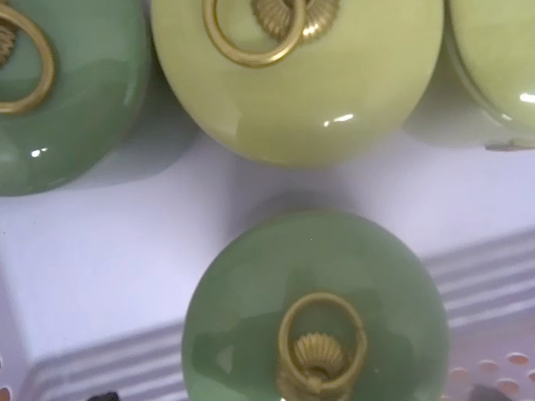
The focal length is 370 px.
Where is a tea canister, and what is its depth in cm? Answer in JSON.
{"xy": [296, 50], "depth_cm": 9.8}
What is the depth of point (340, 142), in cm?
10.5
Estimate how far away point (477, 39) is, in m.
0.106
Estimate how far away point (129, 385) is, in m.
0.196
